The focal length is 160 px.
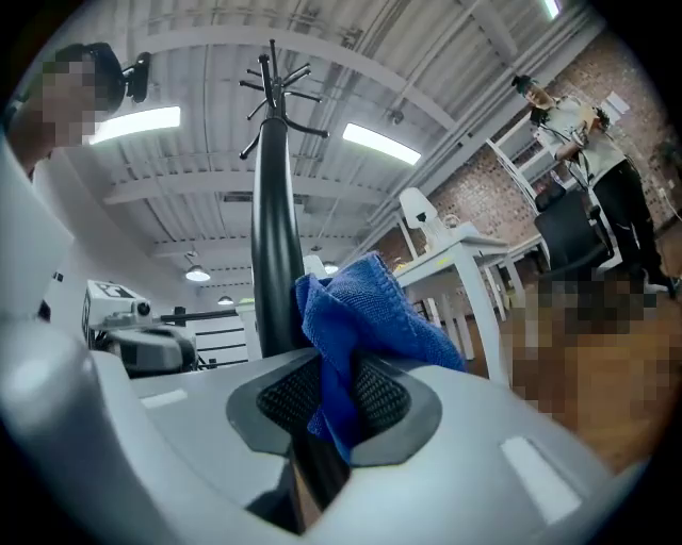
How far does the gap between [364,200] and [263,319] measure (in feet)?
11.005

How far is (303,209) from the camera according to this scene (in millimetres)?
2895

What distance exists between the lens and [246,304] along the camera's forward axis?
702 mm

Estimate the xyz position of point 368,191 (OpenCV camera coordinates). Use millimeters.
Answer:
(614, -1646, 3155)

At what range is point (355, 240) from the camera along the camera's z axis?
5.086 m

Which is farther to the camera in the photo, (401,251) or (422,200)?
(401,251)

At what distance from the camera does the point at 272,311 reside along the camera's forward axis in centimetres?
11.9

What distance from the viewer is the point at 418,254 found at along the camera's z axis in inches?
123.58

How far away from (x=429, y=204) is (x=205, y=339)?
23.547ft

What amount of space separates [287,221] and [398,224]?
382.5 cm

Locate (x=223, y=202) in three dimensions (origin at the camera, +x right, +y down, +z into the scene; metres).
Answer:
(-1.902, -1.095, 2.199)

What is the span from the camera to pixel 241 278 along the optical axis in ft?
18.529

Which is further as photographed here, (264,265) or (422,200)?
(422,200)

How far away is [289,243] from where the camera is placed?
14.5cm

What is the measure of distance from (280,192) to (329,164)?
9.327 feet

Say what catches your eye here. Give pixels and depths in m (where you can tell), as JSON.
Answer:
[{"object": "cloth", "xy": [368, 314]}, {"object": "pole", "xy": [275, 245], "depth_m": 0.137}]

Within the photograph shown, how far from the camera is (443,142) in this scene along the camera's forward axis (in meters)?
1.842

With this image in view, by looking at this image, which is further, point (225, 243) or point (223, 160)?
point (225, 243)
